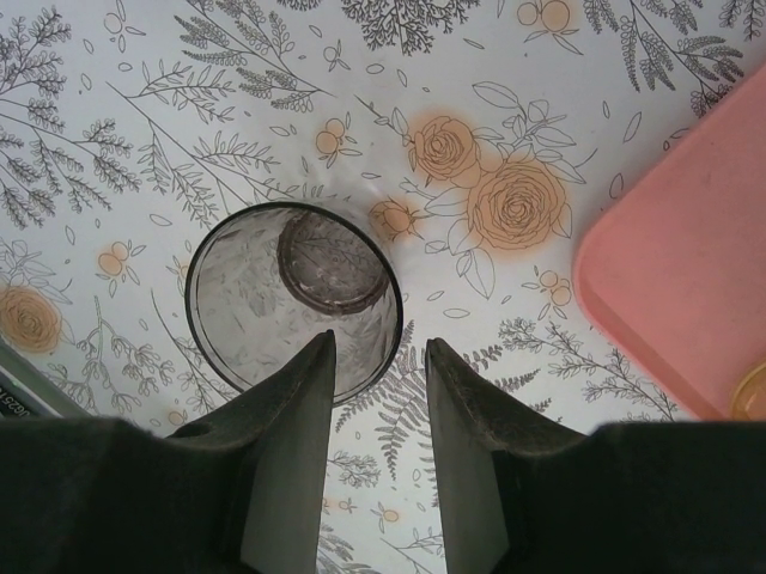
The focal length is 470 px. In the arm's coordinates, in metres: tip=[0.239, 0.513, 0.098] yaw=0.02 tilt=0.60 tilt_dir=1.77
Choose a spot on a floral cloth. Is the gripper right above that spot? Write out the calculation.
Floral cloth: at (144, 97)
Spot straight below the gripper: (383, 334)
Gap right in the picture ≈ -0.120 m
Gap up in the picture ≈ 0.083 m
Picture right, in the arm's axes = (cos(yaw), sin(yaw)) = (cos(0.02), sin(0.02)) = (1.000, 0.020)
Picture up, in the arm's axes = (-sin(yaw), cos(yaw)) = (-0.020, 1.000)
Move = gap right · picture right + gap up · picture up = -0.120 · (1.000, 0.020) + 0.083 · (-0.020, 1.000) = (-0.122, 0.081) m
Goal = tip + move = (0.239, 0.513) + (-0.122, 0.081) = (0.117, 0.594) m
Distance to move = √((-0.122)² + 0.081²) = 0.146 m
Lined up (within 0.02 m)? 0.146 ≥ 0.02, so no
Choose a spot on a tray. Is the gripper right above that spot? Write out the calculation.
Tray: at (681, 262)
Spot straight below the gripper: (383, 334)
Gap right in the picture ≈ 0.125 m
Gap up in the picture ≈ 0.012 m
Picture right, in the arm's axes = (cos(yaw), sin(yaw)) = (cos(0.02), sin(0.02)) = (1.000, 0.020)
Picture up, in the arm's axes = (-sin(yaw), cos(yaw)) = (-0.020, 1.000)
Move = gap right · picture right + gap up · picture up = 0.125 · (1.000, 0.020) + 0.012 · (-0.020, 1.000) = (0.125, 0.015) m
Goal = tip + move = (0.239, 0.513) + (0.125, 0.015) = (0.364, 0.528) m
Distance to move = √(0.125² + 0.015²) = 0.126 m
Lined up (within 0.02 m)? 0.126 ≥ 0.02, so no
